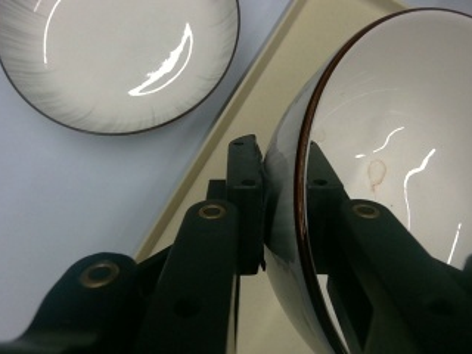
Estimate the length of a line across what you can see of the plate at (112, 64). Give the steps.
True size ≈ 16.2 cm
Opposite edges: (3, 67), (227, 67)
Size in the image = 227 - 3 = 224 px
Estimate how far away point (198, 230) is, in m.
0.069
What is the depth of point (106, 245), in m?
0.243
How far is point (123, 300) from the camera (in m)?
0.054
